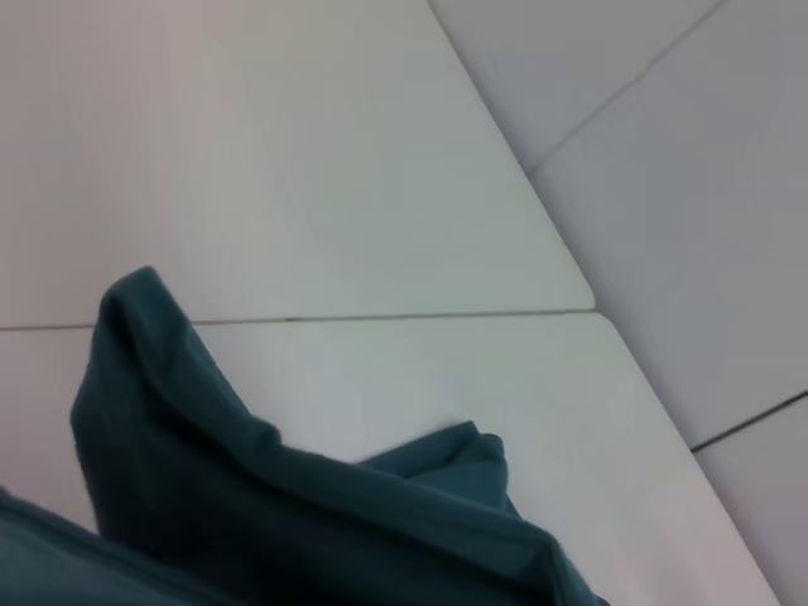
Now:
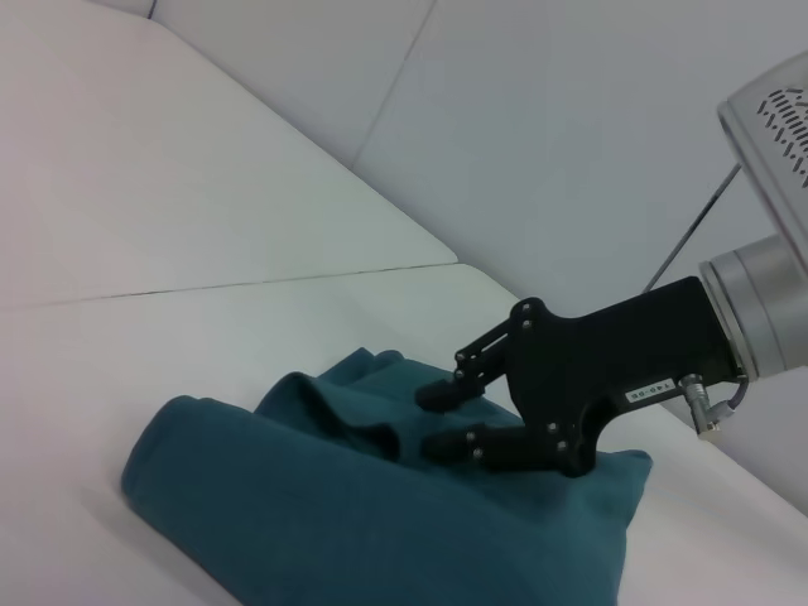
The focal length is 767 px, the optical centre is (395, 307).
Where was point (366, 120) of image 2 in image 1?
[558, 131]
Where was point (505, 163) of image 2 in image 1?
[678, 232]
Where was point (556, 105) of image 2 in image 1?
[753, 198]
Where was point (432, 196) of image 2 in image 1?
[593, 231]
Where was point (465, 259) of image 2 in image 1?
[603, 307]
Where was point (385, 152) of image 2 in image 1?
[565, 170]
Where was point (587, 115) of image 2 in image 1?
[781, 222]
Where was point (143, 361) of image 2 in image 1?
[269, 401]
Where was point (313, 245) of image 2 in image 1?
[458, 273]
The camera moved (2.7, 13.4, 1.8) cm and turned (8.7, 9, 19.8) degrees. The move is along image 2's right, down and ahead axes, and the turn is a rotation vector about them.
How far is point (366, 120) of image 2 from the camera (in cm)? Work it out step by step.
In image 1: (558, 131)
Lens distortion: small
Without the rotation = (558, 131) rotated by (-8.7, -9, -19.8) degrees = (388, 228)
Shift in y = 228 - 120 = 108 px
Pixels from centre = 228 - 307 = -79 px
Depth = (focal length * move down - pixels from centre * move ahead) / shift = (767 * 13.4 - (-79) * 1.8) / 108 = (10277.8 - (-142.2)) / 108 = 10420 / 108 = 96.5 cm
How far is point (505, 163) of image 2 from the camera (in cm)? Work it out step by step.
In image 1: (678, 232)
Lens distortion: small
Without the rotation = (678, 232) rotated by (-8.7, -9, -19.8) degrees = (527, 281)
Shift in y = 281 - 163 = 118 px
Pixels from centre = 281 - 307 = -26 px
Depth = (focal length * move down - pixels from centre * move ahead) / shift = (767 * 13.4 - (-26) * 1.8) / 118 = (10277.8 - (-46.8)) / 118 = 10324.6 / 118 = 87.5 cm
